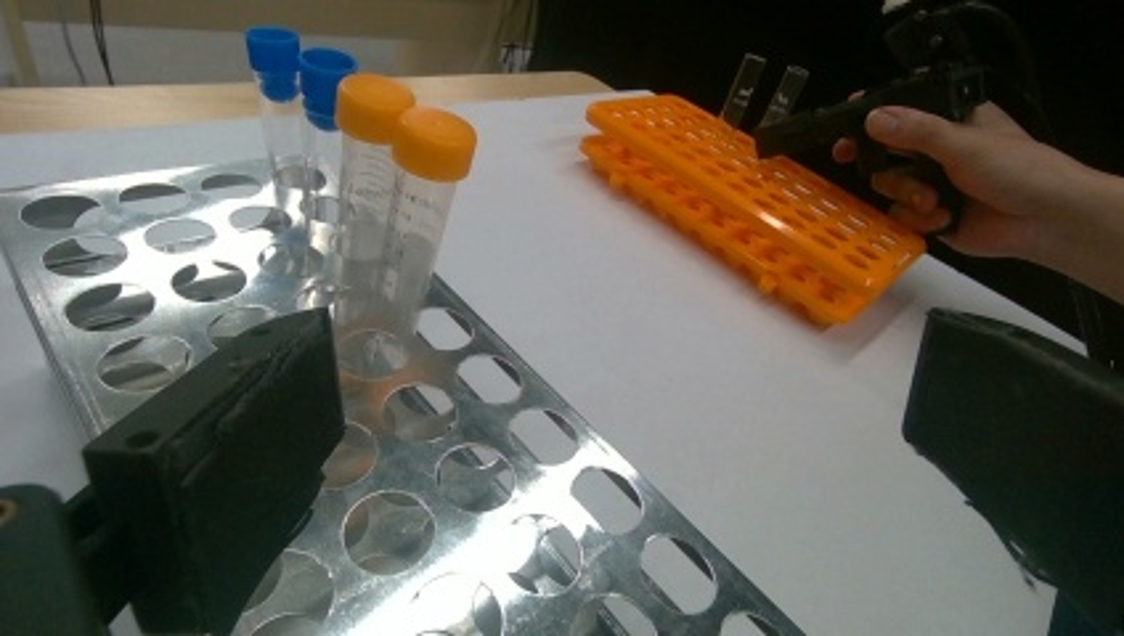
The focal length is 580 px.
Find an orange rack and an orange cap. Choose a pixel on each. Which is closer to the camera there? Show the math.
Orange rack: pixel (820, 250), depth ≈ 34.7 cm
Orange cap: pixel (436, 136), depth ≈ 14.4 cm
Comparison: 14.4 < 34.7
Closer to the camera: orange cap
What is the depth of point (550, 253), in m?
0.357
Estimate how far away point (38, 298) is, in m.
0.144
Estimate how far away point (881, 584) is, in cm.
23.7
